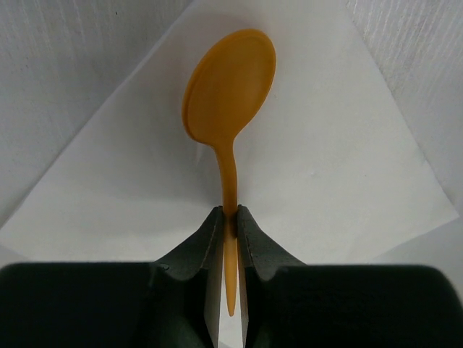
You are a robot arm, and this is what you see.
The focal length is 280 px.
For the fingertips to be even with the napkin at (325,167), the arm must advance 1.8 centimetres.
The distance from the fingertips to the bowl at (230,83) is 6.8 centimetres.
The lateral offset of the napkin at (325,167) from the gripper fingertips is 5.0 centimetres to the right.
